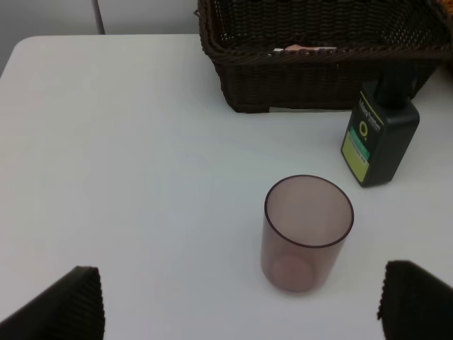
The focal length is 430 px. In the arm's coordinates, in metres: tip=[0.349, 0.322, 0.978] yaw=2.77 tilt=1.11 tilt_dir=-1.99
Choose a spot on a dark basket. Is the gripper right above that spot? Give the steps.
Dark basket: at (318, 64)
Going straight down, the gripper lands: below the picture
Error right in the picture ≈ 0.110 m
Error up in the picture ≈ 0.332 m
Picture right, in the arm's axes = (cos(yaw), sin(yaw)) = (cos(2.77), sin(2.77)) = (-0.932, 0.363)
Picture up, in the arm's axes = (-sin(yaw), cos(yaw)) = (-0.363, -0.932)
Move = error right × picture right + error up × picture up = 0.110 × (-0.932, 0.363) + 0.332 × (-0.363, -0.932) = (-0.223, -0.269) m
New position = tip + move = (0.349, 0.322) + (-0.223, -0.269) = (0.126, 0.053) m
Distance to move = √((-0.223)² + (-0.269)²) = 0.349 m
Lined up (within 0.02 m)? 0.349 ≥ 0.02, so no
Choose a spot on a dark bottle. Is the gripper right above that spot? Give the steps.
Dark bottle: at (379, 138)
Going straight down, the gripper lands: below the picture
Error right in the picture ≈ 0.154 m
Error up in the picture ≈ 0.226 m
Picture right, in the arm's axes = (cos(yaw), sin(yaw)) = (cos(2.77), sin(2.77)) = (-0.932, 0.363)
Picture up, in the arm's axes = (-sin(yaw), cos(yaw)) = (-0.363, -0.932)
Move = error right × picture right + error up × picture up = 0.154 × (-0.932, 0.363) + 0.226 × (-0.363, -0.932) = (-0.226, -0.155) m
New position = tip + move = (0.349, 0.322) + (-0.226, -0.155) = (0.123, 0.167) m
Distance to move = √((-0.226)² + (-0.155)²) = 0.274 m
Lined up (within 0.02 m)? 0.274 ≥ 0.02, so no
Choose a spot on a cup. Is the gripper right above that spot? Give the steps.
Cup: at (306, 232)
Going straight down, the gripper lands: below the picture
Error right in the picture ≈ 0.089 m
Error up in the picture ≈ 0.155 m
Picture right, in the arm's axes = (cos(yaw), sin(yaw)) = (cos(2.77), sin(2.77)) = (-0.932, 0.363)
Picture up, in the arm's axes = (-sin(yaw), cos(yaw)) = (-0.363, -0.932)
Move = error right × picture right + error up × picture up = 0.089 × (-0.932, 0.363) + 0.155 × (-0.363, -0.932) = (-0.139, -0.112) m
New position = tip + move = (0.349, 0.322) + (-0.139, -0.112) = (0.210, 0.210) m
Distance to move = √((-0.139)² + (-0.112)²) = 0.179 m
Lined up (within 0.02 m)? 0.179 ≥ 0.02, so no
